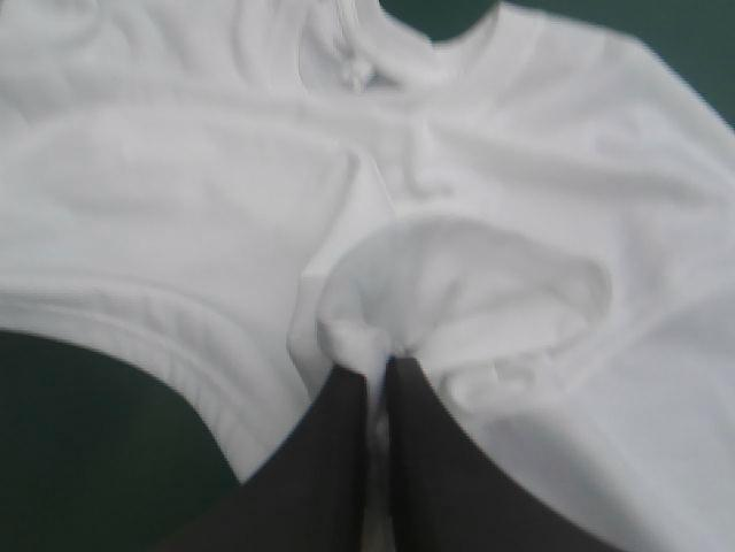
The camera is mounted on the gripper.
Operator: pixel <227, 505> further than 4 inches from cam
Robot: no
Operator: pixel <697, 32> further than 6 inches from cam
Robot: yes
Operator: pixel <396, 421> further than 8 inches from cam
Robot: no
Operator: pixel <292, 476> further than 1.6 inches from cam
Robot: yes
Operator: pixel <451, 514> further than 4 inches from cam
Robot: no
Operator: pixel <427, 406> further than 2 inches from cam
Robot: yes
